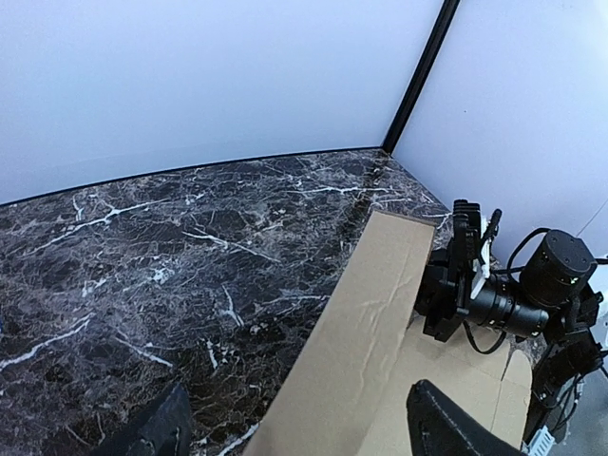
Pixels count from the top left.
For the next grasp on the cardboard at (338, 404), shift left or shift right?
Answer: right
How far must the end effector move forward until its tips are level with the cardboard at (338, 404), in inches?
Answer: 2.1
